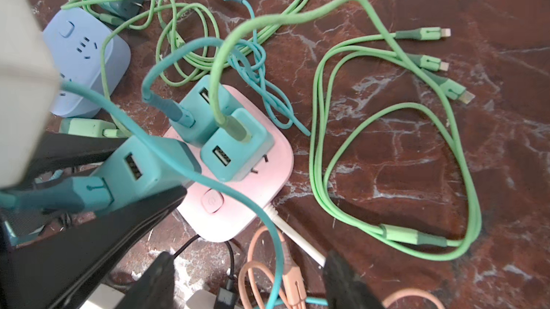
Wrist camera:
Input: Which of the blue power strip at (x=84, y=60) or the pink socket at (x=229, y=215) would a right-to-left scan of the image pass over first?
Output: The pink socket.
Input: If the camera photo were rotated 180 degrees, which side of the blue power strip at (x=84, y=60) would the pink socket at (x=229, y=215) appear on: left or right?
Output: Left.
Input: If your eyes travel up the frame, which of the blue power strip at (x=84, y=60) or the pink socket at (x=229, y=215) is the final one they meet?
Output: The blue power strip.
